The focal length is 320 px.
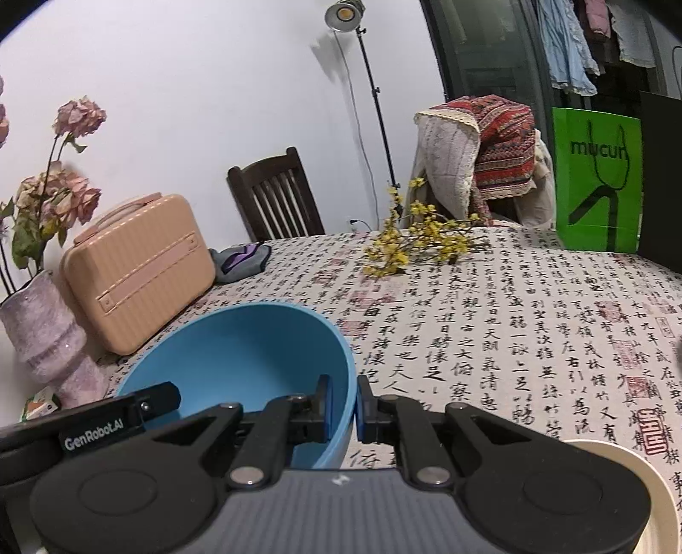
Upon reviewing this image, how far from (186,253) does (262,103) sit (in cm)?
82.5

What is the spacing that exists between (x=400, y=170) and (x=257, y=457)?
6.271 feet

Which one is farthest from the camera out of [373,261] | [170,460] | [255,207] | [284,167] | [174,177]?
[284,167]

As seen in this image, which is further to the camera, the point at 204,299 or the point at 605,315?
the point at 204,299

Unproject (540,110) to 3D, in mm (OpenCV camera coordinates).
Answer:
(1246, -1239, 1407)

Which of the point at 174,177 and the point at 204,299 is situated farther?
the point at 174,177

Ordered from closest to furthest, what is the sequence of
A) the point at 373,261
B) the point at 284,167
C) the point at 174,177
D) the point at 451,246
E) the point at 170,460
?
the point at 170,460 → the point at 451,246 → the point at 373,261 → the point at 174,177 → the point at 284,167

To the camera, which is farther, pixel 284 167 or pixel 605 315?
pixel 284 167

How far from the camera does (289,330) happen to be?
194 millimetres

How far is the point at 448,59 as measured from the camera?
1417 millimetres

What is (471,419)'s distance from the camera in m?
0.081

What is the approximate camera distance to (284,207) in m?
1.181

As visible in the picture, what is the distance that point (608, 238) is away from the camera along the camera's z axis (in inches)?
17.84

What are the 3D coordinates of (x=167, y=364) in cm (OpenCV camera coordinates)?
(-11.6, 3.8, 18.7)

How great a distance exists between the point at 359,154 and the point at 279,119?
2.845ft

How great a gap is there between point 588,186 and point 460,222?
0.913 ft

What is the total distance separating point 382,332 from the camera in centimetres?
43.7

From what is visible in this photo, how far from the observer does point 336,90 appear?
1595mm

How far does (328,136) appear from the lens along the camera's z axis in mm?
1562

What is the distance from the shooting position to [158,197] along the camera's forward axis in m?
0.573

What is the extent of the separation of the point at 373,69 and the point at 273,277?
1.525 metres

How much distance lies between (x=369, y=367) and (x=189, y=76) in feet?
3.358

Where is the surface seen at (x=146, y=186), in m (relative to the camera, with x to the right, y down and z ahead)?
(-0.517, -0.322, 0.678)
